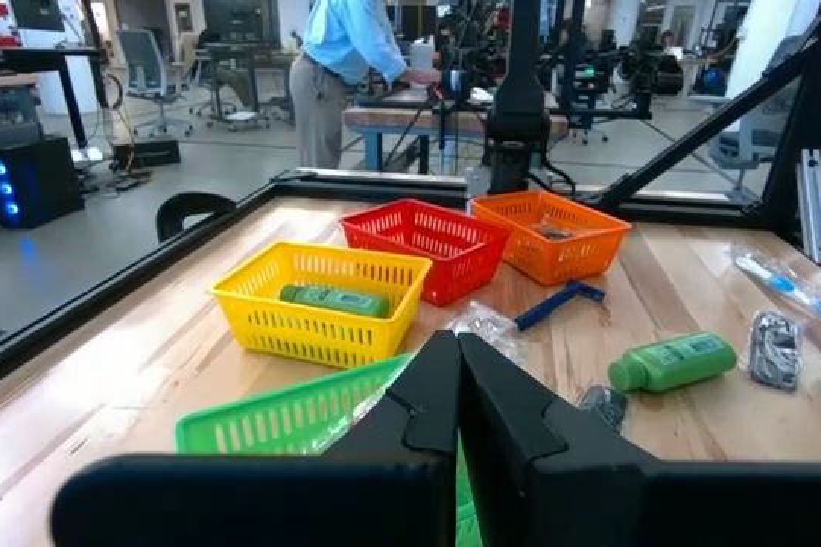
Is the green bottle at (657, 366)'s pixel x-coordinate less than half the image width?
no
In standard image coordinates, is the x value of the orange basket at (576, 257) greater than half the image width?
yes
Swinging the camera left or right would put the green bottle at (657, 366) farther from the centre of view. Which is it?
left
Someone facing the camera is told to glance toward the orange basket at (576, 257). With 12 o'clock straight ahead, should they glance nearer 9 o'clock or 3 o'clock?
9 o'clock
